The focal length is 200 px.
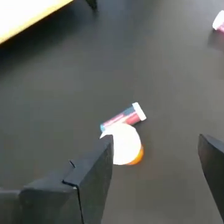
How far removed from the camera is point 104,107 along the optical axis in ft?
1.048

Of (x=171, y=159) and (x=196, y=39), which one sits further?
(x=196, y=39)

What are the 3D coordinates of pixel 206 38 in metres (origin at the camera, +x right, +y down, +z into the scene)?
(0.153, -0.120, 0.308)

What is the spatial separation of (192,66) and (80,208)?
28.9 cm

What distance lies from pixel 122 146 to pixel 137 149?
1.7 cm

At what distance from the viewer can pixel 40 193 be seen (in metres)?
0.045

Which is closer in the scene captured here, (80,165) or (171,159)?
(80,165)

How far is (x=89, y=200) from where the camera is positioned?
71mm

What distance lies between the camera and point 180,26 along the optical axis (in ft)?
1.078

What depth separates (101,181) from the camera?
0.085 meters

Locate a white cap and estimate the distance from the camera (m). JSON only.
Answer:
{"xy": [124, 145], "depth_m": 0.225}

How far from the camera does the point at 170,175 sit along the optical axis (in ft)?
0.849

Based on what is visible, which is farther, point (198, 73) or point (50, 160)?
point (50, 160)

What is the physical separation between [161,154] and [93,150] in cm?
20.3

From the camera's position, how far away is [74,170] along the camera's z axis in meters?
0.071

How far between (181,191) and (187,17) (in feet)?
0.919

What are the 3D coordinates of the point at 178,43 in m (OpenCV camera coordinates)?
(0.109, -0.112, 0.319)

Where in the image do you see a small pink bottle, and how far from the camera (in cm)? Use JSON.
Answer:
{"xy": [124, 117], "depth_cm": 28.5}

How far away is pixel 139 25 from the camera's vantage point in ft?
1.154
